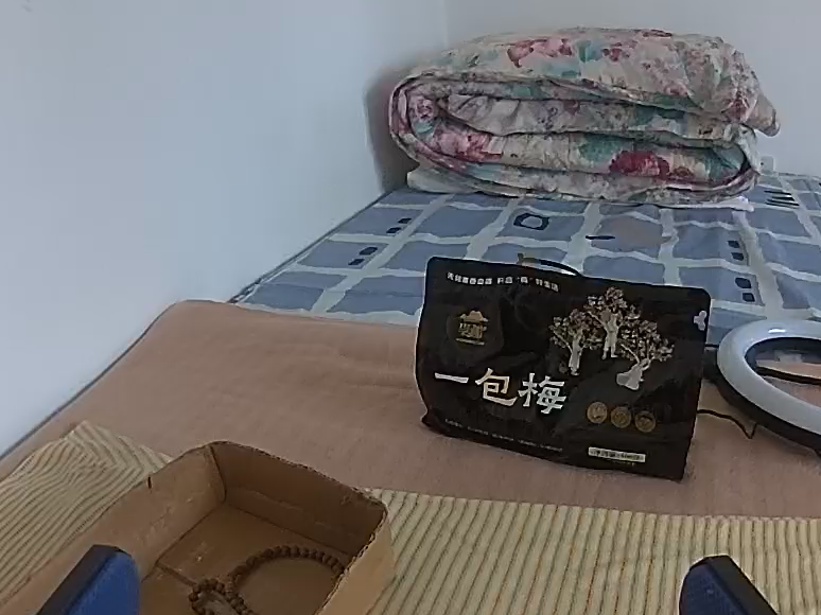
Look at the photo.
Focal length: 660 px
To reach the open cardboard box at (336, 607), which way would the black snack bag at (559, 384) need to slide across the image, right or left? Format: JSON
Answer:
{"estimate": "left"}
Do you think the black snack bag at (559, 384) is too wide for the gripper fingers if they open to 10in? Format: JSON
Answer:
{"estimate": false}
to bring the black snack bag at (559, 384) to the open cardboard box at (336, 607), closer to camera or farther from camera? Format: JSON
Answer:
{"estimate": "closer"}
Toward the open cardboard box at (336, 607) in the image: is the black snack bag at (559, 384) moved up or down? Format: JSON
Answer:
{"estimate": "down"}
